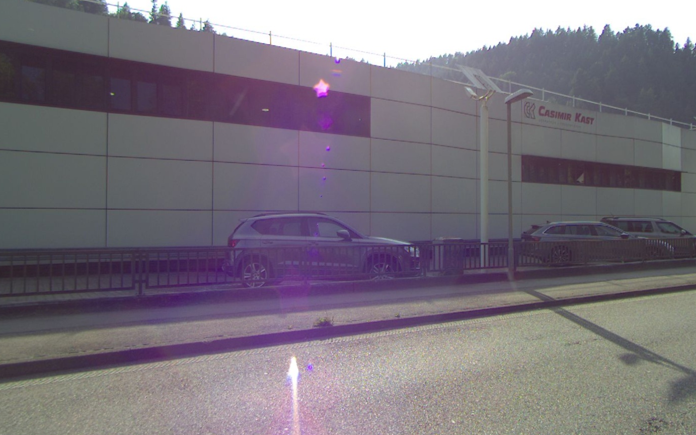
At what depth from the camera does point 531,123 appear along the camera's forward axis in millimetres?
24250

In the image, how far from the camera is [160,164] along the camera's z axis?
1437cm

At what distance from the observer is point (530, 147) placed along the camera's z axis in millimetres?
24248

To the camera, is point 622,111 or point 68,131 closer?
point 68,131

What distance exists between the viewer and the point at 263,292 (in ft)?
24.8

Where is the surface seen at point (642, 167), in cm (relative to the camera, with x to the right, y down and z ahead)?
(1728, -285, 3023)

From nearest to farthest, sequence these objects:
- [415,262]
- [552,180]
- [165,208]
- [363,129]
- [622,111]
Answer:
[415,262]
[165,208]
[363,129]
[552,180]
[622,111]

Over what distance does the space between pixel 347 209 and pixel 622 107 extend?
68.4 feet

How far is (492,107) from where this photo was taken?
22.8 metres

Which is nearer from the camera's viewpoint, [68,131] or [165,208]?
[68,131]

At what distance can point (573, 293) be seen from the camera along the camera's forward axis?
8.62 meters

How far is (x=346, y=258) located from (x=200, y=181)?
684 centimetres

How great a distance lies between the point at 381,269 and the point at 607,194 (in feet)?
72.8

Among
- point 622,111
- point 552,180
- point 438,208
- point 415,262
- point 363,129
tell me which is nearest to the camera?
point 415,262

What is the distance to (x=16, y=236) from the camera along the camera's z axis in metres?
12.5

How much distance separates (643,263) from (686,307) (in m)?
6.46

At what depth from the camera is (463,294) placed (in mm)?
8096

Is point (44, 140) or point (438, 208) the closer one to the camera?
point (44, 140)

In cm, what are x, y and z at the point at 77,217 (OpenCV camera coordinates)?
(-751, 1, 1333)

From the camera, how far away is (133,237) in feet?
46.1

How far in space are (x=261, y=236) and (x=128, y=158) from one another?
6.19 metres

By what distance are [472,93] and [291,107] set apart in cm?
688

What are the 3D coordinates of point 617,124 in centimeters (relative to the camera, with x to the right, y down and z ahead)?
(1472, -492, 2803)
